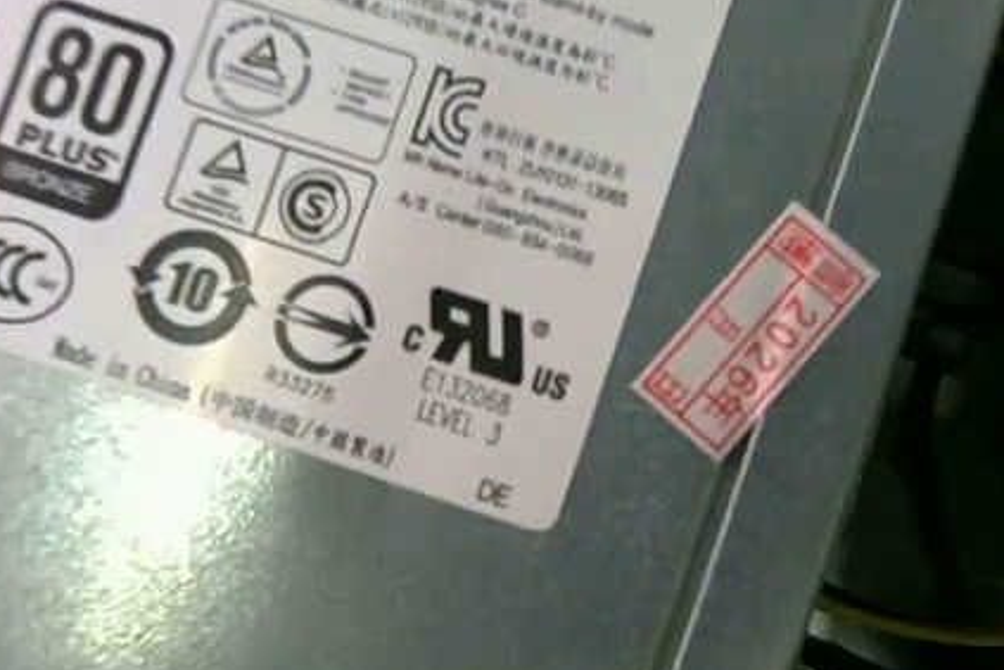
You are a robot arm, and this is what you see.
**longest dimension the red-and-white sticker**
I'd guess 1.5 centimeters.

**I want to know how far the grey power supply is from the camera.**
Depth: 5.5 centimeters.

